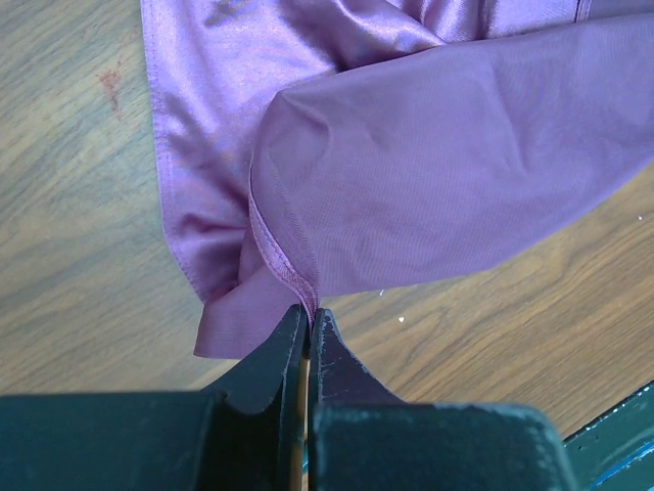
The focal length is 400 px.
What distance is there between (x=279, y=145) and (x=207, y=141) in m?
0.04

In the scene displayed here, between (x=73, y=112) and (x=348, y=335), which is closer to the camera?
(x=73, y=112)

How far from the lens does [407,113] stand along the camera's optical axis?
230 millimetres

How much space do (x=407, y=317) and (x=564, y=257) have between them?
0.13 metres

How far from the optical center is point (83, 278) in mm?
229

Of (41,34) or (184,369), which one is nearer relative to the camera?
(41,34)

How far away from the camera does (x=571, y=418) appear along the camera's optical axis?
13.61 inches

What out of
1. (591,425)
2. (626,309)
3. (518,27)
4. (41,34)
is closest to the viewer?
(41,34)

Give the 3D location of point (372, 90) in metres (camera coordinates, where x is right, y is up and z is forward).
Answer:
(0.022, 0.088, 0.222)

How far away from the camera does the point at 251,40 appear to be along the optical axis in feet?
0.69

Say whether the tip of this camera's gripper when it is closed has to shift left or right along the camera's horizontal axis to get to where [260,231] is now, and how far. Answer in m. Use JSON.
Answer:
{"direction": "left", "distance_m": 0.025}

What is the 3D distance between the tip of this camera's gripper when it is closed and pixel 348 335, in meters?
0.13

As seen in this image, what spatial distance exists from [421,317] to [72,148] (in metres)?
0.24

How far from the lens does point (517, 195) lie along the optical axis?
25.5 cm

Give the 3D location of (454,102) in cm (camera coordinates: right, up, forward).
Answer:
(7.0, 8.4, 22.9)

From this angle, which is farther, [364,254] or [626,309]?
[626,309]

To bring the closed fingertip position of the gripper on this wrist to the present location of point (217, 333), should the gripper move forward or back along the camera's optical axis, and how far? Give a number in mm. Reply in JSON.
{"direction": "forward", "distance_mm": 60}

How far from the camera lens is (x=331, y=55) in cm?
22.0

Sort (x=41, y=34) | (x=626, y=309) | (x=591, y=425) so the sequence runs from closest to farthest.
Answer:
(x=41, y=34)
(x=626, y=309)
(x=591, y=425)

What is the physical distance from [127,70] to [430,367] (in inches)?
10.73

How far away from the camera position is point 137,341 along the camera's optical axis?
0.24 meters

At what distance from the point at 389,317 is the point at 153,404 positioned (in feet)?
0.83

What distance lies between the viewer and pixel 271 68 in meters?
0.22

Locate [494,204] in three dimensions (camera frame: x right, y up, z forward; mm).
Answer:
(103, 29, 255)

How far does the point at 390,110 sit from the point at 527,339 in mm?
209

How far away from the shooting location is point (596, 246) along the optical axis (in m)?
0.30

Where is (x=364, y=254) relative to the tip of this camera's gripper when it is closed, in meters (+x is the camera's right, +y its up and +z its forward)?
(0.027, 0.021, 0.097)
